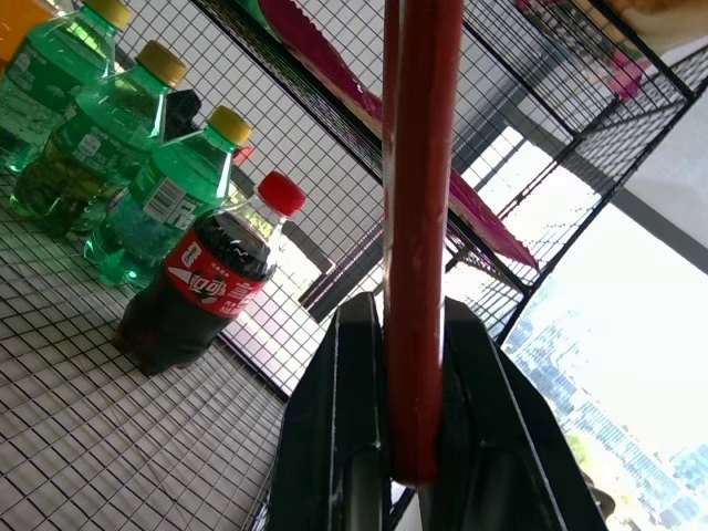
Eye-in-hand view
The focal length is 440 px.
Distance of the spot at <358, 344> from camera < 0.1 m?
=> Yes.
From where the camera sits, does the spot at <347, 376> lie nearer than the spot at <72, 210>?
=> Yes.
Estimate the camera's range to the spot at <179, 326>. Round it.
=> I'd say 0.26 m.
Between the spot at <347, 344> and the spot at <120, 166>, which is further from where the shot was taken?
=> The spot at <120, 166>, it's more distant.
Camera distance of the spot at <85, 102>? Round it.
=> That's 0.28 m.
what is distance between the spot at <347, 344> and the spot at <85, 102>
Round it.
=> Best guess: 0.29 m.
